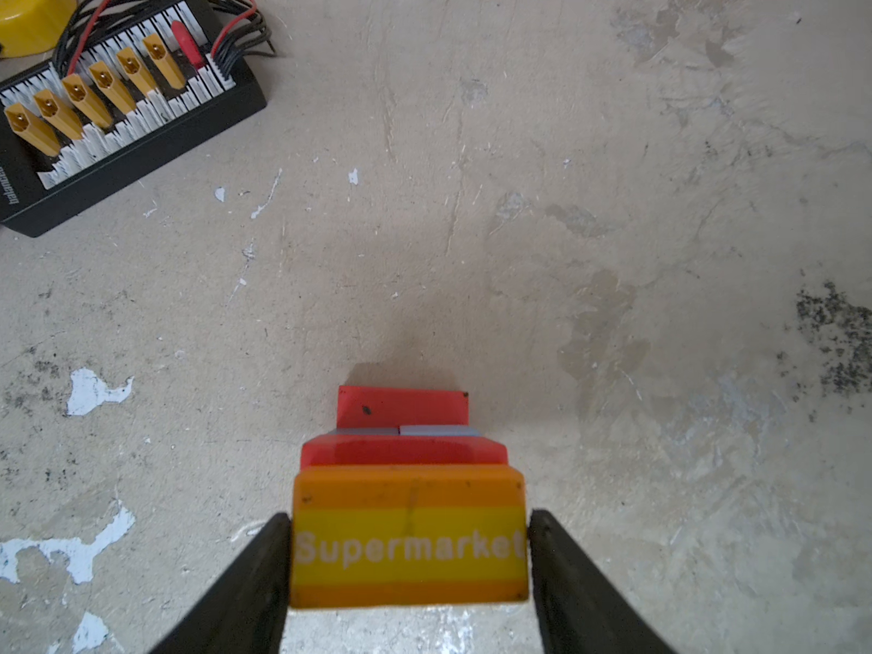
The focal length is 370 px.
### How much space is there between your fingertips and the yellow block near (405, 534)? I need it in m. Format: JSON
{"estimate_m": 0.012}

